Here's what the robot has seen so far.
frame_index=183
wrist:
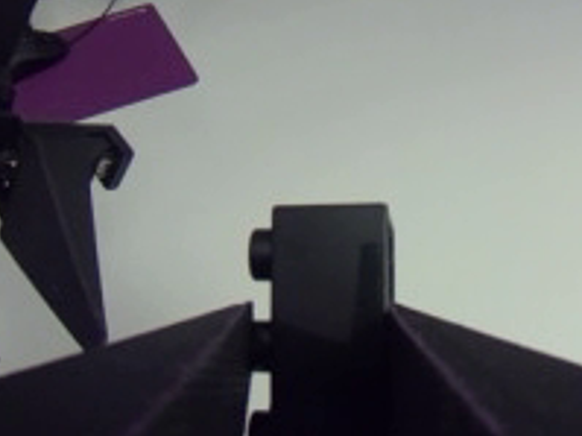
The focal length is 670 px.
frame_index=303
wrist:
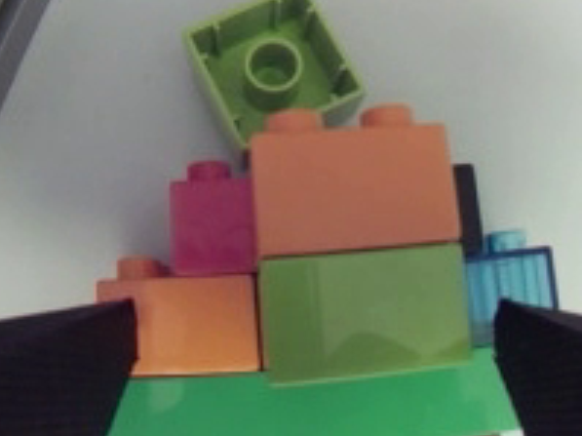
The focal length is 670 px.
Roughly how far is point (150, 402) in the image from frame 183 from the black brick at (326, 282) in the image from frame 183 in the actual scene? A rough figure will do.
0.06 m
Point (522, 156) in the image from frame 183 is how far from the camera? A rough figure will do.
0.54 m
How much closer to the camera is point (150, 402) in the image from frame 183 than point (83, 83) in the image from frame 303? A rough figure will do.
0.10 m
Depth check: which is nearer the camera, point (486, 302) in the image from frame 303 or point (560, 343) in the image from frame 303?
point (560, 343) in the image from frame 303
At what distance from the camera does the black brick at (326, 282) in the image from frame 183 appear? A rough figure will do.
0.13 m
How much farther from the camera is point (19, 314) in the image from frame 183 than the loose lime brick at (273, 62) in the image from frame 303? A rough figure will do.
0.31 m
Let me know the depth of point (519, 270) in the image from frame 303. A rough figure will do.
0.14 m
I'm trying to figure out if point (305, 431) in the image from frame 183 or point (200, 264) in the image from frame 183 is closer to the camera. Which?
point (305, 431) in the image from frame 183
